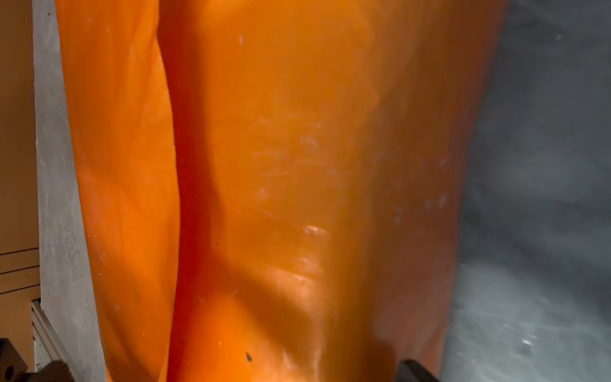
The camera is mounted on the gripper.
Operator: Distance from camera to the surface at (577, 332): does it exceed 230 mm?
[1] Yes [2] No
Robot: 2
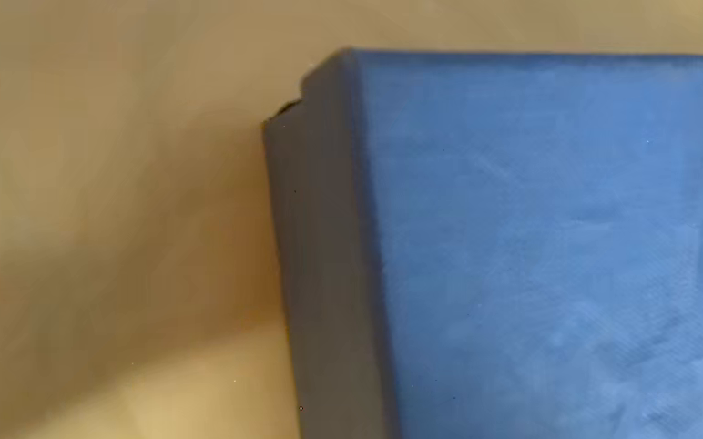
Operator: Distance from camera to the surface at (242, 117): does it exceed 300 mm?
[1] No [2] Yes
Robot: 1
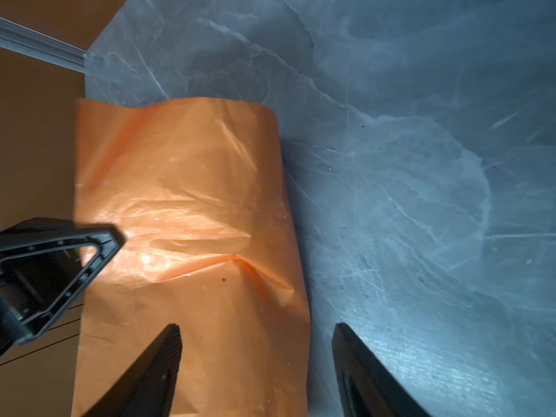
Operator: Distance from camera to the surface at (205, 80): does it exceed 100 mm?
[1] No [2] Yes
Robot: 2
